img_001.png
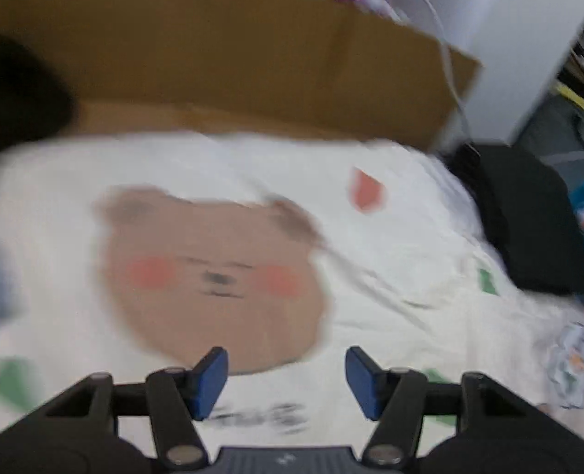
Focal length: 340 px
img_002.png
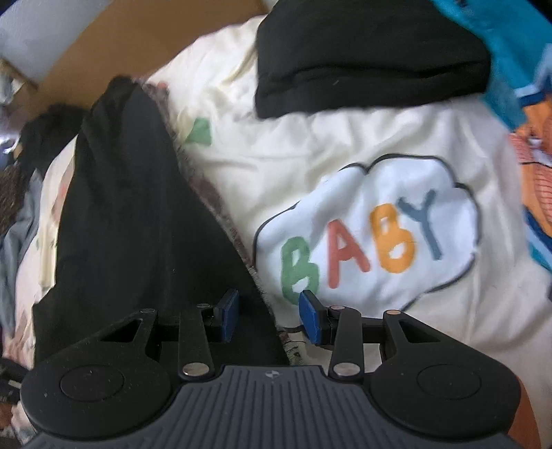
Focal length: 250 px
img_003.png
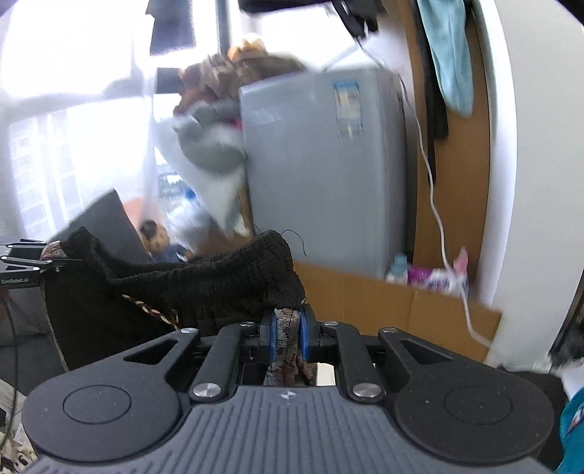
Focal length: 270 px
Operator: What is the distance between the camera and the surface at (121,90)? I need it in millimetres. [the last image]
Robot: Around 751 mm.
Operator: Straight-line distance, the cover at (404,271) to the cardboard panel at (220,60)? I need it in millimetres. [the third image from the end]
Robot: About 405 mm, straight-line.
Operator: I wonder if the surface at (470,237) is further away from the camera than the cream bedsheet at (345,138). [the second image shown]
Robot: no
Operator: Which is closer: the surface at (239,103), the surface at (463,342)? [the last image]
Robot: I'd say the surface at (463,342).
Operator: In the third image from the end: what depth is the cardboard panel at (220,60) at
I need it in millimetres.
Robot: The cardboard panel at (220,60) sits about 470 mm away.
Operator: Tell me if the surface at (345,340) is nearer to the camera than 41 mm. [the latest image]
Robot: no
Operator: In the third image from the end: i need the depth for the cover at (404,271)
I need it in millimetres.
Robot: Its depth is about 341 mm.
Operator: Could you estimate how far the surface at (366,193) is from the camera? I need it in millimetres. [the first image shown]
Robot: 418 mm.
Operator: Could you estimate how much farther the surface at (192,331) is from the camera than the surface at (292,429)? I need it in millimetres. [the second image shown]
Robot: That's about 38 mm.
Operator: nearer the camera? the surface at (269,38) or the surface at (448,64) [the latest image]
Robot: The closer one is the surface at (448,64).
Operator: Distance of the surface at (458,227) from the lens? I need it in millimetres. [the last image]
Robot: Somewhere near 777 mm.
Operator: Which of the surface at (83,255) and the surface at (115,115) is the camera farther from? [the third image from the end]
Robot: The surface at (115,115) is farther.
